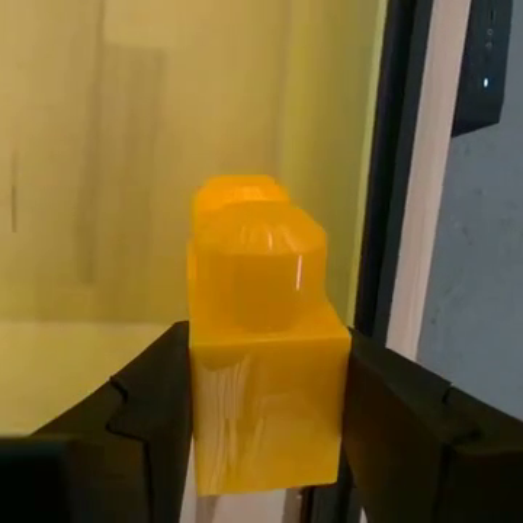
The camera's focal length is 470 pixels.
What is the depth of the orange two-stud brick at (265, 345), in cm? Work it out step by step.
True size ≈ 3.1 cm
Edge pixels: (189, 349), (350, 342)
Apparent size = √((350 − 189)² + (349 − 342)²) = 161 px
Depth = focal length × true size ÷ apparent size = 470 × 3.1 ÷ 161 = 9.0 cm
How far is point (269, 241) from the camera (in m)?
0.086
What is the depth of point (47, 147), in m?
0.175
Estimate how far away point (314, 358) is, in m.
0.089
